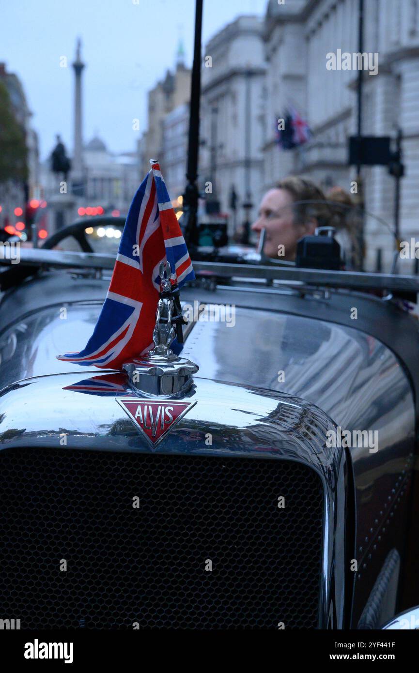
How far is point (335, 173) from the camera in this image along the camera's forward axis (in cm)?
5006

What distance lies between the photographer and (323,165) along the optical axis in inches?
1964

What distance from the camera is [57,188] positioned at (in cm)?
375

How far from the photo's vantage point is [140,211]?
207 cm

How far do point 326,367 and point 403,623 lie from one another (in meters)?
0.82

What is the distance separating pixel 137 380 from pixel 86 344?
318mm

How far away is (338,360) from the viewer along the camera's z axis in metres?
2.60

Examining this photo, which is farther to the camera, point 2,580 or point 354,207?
point 354,207

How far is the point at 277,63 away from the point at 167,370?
70914 millimetres

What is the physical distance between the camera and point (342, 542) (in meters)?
2.09

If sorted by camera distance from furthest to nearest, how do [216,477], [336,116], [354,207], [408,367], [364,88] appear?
[336,116] → [364,88] → [354,207] → [408,367] → [216,477]

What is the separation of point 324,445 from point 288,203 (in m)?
2.40

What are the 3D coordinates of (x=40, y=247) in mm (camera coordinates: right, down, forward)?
(-700, -371, 3934)

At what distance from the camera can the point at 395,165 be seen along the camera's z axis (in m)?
20.5

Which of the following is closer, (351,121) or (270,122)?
(351,121)

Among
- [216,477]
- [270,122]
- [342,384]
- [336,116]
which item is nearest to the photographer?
[216,477]

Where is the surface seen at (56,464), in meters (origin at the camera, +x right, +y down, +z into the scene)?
(-0.32, 0.26, 1.96)

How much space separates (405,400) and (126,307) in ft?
3.35

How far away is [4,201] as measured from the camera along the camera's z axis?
7919cm

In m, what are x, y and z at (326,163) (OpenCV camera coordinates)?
(6.15, -9.09, 49.69)

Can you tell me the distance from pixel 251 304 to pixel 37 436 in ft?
4.01

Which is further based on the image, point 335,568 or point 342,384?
point 342,384

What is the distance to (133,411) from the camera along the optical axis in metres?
1.91
